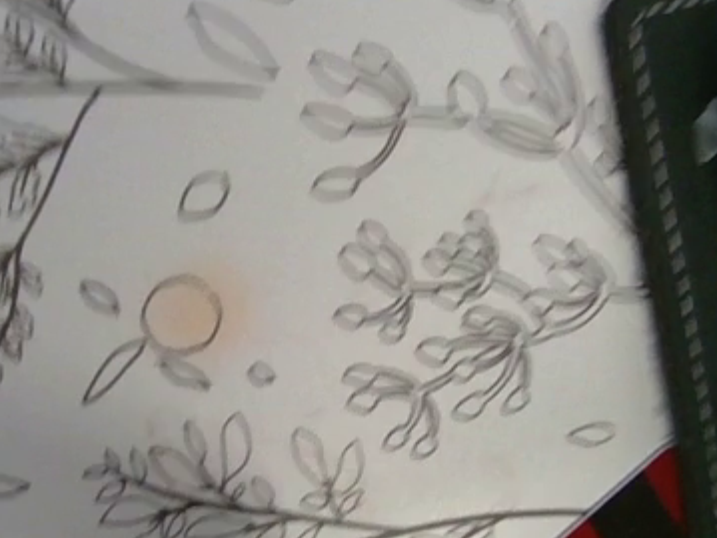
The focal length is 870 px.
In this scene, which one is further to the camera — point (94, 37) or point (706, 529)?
point (706, 529)

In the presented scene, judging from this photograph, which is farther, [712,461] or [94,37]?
[712,461]

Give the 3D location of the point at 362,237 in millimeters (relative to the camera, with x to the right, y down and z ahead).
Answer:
(0, -4, 106)

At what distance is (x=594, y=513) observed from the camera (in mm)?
119

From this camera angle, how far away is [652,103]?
4.47 inches

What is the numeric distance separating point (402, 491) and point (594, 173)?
1.89 inches

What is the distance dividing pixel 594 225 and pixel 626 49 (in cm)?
2.2

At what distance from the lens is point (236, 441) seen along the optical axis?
0.102 meters

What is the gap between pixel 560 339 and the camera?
0.380 feet

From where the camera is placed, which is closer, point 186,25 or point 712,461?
point 186,25

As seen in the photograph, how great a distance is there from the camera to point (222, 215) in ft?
0.326

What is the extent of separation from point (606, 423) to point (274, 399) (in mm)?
47

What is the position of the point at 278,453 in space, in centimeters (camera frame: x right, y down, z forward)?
(-1.0, 2.2, 10.4)

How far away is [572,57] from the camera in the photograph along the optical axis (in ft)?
0.372

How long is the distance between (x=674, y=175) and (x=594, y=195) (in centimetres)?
1.0

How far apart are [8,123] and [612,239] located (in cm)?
7.6

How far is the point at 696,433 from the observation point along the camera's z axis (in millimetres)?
120

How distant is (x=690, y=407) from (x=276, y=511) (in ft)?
0.192

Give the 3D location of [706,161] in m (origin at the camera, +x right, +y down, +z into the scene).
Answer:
(0.044, -0.014, 0.116)

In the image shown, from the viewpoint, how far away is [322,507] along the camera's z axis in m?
0.106

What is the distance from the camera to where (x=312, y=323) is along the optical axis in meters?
0.104
